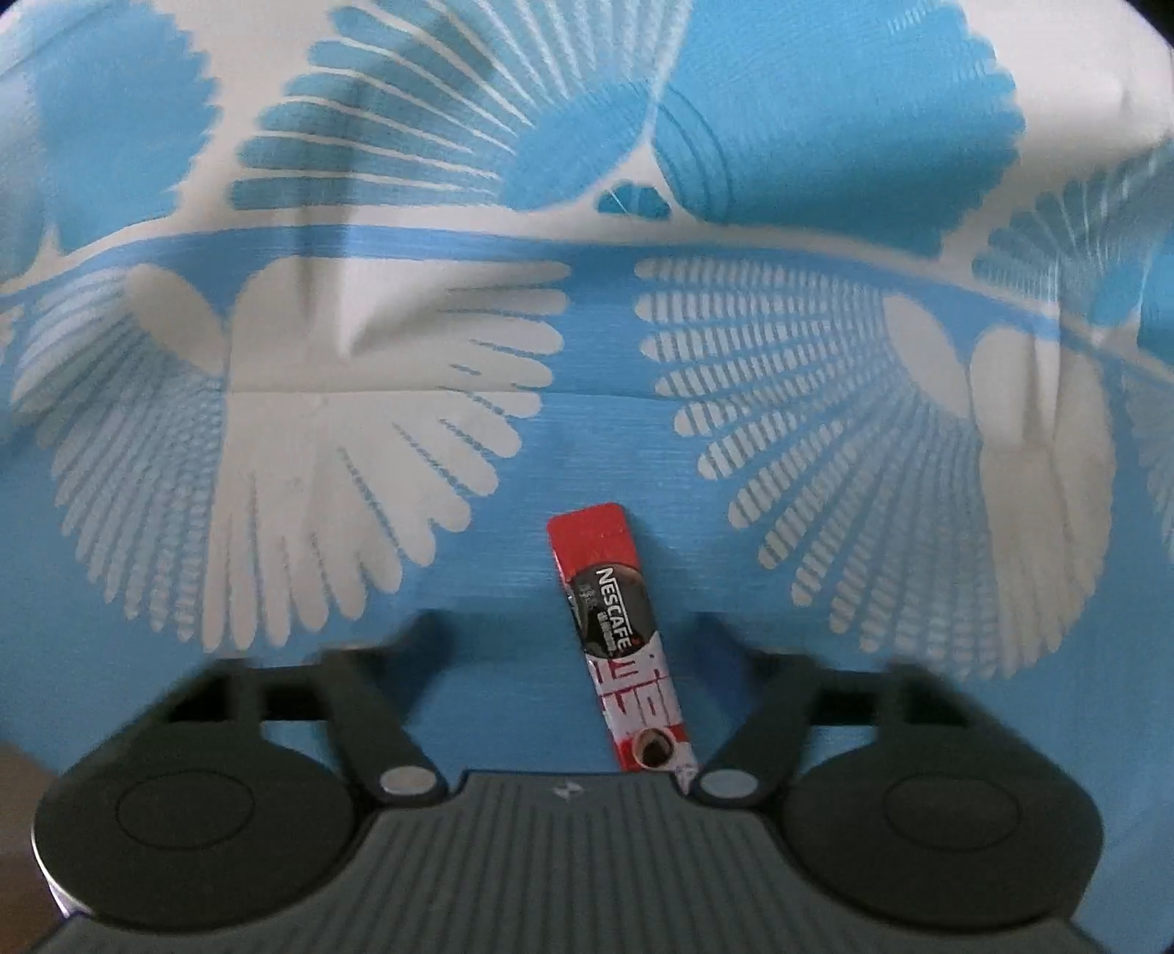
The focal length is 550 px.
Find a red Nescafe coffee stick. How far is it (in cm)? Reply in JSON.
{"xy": [596, 561], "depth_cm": 16.1}
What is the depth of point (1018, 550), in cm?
16.6
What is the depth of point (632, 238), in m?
0.166
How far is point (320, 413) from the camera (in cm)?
17.6
